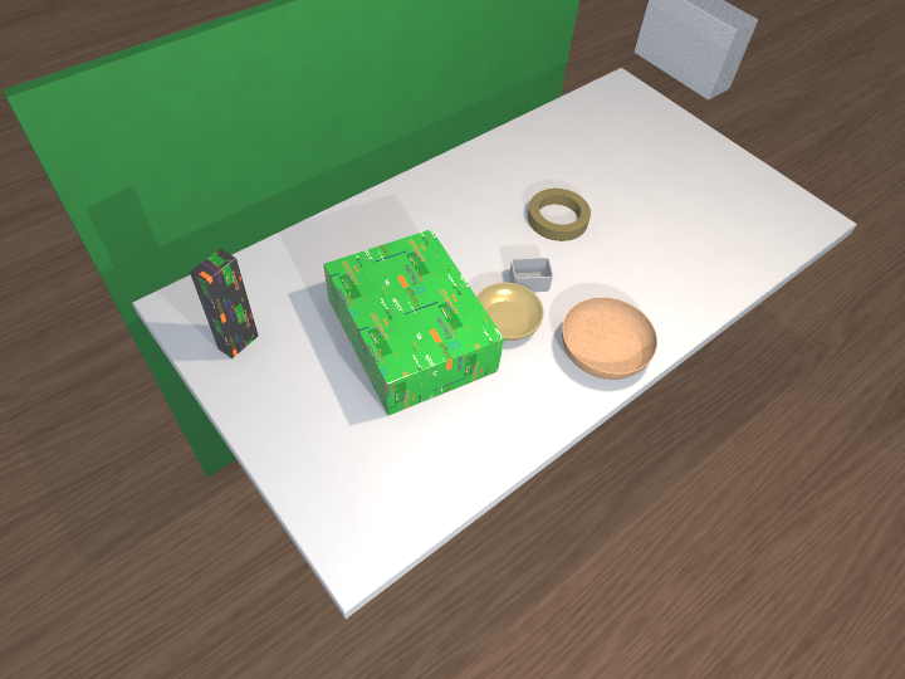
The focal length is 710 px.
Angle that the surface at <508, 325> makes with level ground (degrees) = 0 deg
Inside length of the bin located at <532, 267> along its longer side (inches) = 2.4 inches
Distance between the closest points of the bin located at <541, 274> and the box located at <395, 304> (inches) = 3.9 inches
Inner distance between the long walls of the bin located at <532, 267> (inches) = 1.6 inches
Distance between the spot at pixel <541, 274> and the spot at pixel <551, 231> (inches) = 3.5 inches
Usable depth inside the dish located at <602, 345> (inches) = 1.3 inches
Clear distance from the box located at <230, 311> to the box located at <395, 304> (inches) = 4.9 inches
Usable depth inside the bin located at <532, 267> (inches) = 1.4 inches
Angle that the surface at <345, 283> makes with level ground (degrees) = 0 deg
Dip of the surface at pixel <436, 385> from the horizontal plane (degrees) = 90 deg
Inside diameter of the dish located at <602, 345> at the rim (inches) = 5.6 inches
